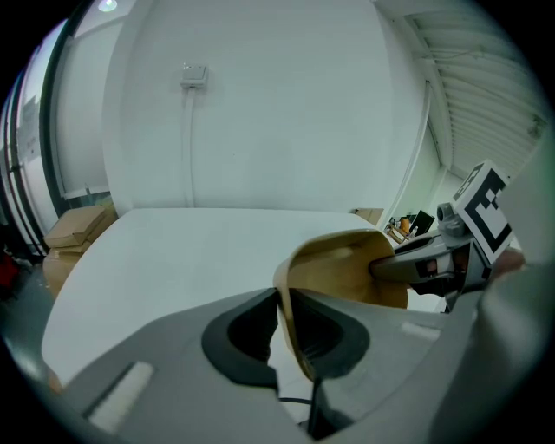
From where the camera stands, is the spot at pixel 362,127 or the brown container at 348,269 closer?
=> the brown container at 348,269
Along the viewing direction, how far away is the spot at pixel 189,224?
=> about 37.8 cm
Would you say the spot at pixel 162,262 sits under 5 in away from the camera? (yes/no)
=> no
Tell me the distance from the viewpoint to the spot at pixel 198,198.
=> about 48.9 cm
